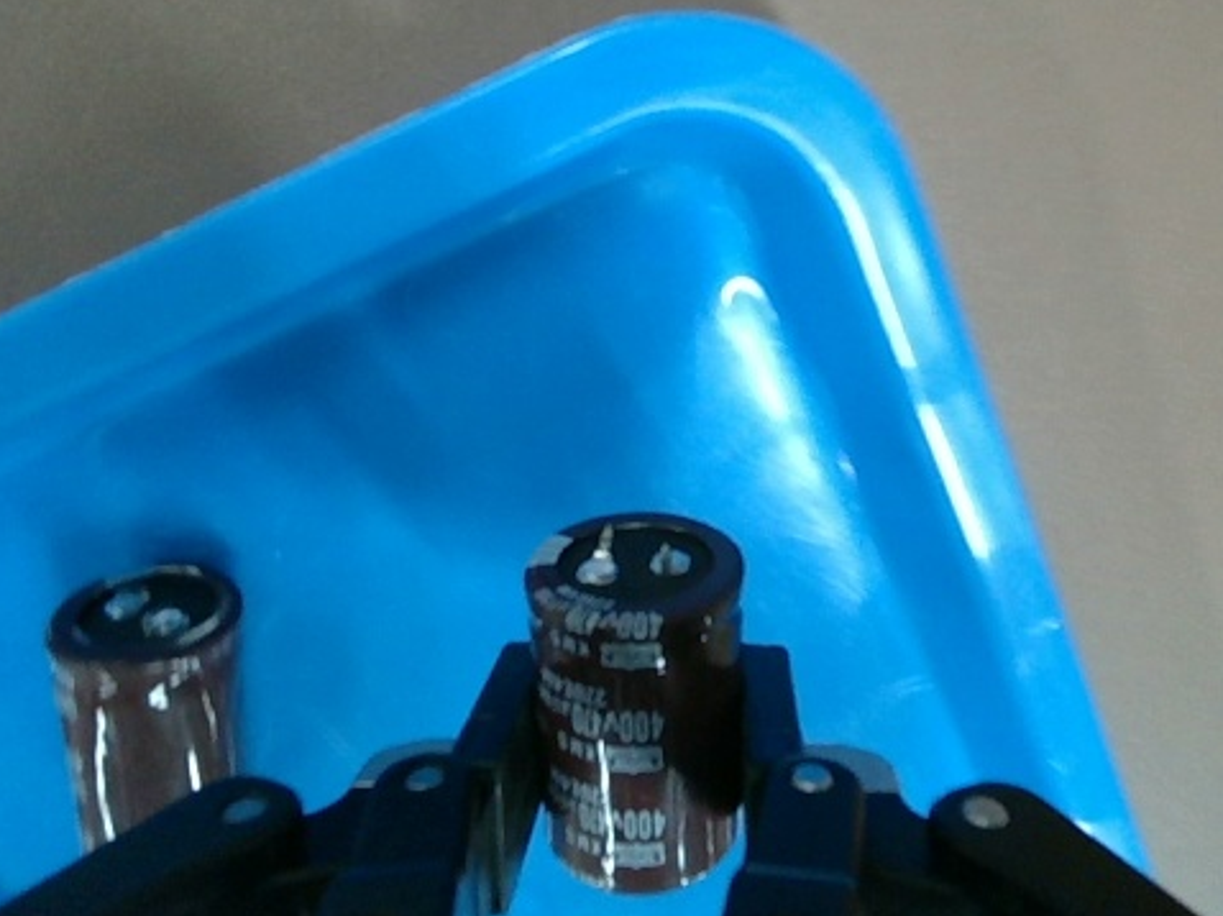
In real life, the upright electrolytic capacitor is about 5.1 cm long.
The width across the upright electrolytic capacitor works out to 2.8 cm.
